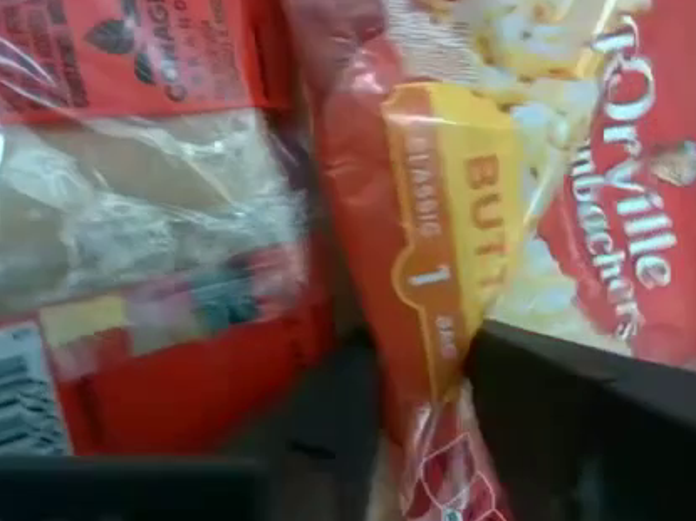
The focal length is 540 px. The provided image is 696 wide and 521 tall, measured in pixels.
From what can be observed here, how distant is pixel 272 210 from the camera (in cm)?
8.6

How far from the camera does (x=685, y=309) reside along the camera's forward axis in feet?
0.385

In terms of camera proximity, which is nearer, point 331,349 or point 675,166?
point 331,349

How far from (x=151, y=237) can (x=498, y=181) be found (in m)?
0.055

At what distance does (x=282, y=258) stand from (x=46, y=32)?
0.045m

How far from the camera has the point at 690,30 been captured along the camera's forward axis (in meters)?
0.113

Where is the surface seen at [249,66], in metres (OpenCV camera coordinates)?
(-0.015, -0.030, 0.083)

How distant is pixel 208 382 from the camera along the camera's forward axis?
8.4 centimetres

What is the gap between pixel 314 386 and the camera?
77mm

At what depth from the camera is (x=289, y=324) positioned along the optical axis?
8.9cm

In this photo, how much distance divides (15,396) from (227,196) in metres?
0.041

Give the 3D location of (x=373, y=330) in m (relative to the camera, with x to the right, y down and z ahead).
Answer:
(0.004, 0.012, 0.089)

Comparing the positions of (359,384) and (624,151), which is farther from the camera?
(624,151)

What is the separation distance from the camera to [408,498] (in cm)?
9.1

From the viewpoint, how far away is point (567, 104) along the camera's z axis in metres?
0.094

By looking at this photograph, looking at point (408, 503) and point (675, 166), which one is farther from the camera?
point (675, 166)

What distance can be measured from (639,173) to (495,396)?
59 mm

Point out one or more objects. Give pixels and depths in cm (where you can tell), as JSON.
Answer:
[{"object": "clear-wrapped packet", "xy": [44, 198]}, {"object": "popcorn bag", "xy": [416, 315], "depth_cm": 8.8}]
